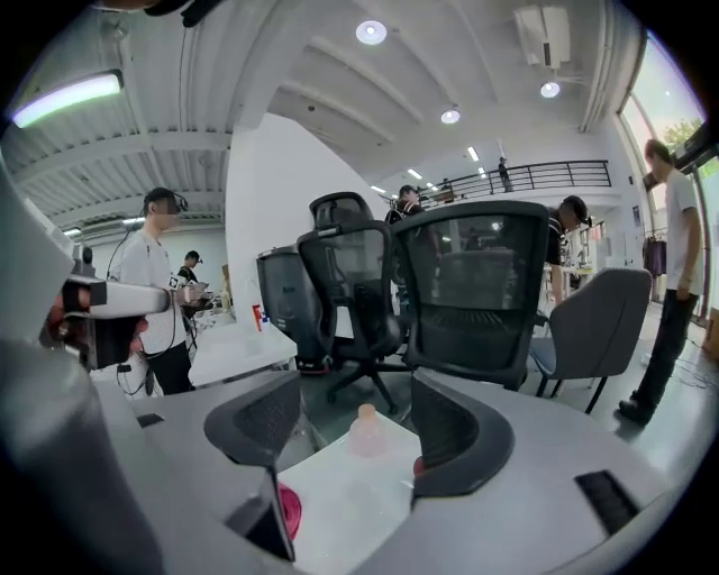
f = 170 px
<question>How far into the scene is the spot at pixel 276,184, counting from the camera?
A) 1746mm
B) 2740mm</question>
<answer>A) 1746mm</answer>
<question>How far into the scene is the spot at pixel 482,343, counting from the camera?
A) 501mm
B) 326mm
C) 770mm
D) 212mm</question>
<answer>A) 501mm</answer>
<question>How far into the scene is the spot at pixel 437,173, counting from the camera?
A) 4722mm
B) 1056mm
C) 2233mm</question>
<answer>A) 4722mm</answer>
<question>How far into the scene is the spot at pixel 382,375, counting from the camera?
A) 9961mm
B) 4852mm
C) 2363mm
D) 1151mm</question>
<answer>D) 1151mm</answer>
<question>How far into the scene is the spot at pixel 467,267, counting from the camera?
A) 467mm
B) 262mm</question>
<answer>A) 467mm</answer>
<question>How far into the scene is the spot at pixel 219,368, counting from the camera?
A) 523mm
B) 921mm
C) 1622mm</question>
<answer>A) 523mm</answer>
